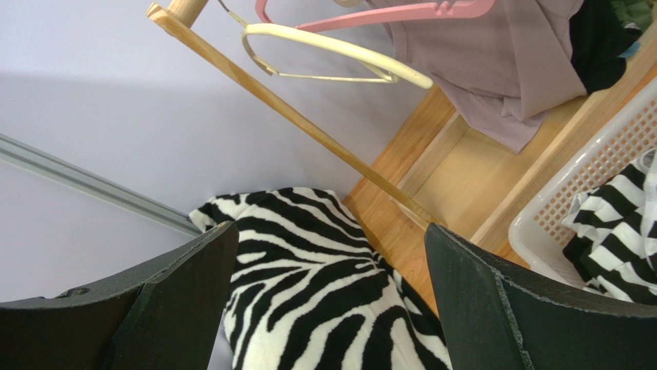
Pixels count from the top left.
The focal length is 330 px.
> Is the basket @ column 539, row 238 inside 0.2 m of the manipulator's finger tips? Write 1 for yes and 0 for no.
0
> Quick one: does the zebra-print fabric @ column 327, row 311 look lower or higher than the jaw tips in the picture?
lower
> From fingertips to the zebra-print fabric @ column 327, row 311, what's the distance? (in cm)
approx. 39.2 cm
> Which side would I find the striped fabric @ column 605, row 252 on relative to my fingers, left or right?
right
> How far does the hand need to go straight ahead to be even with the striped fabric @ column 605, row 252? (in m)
approx. 0.100 m
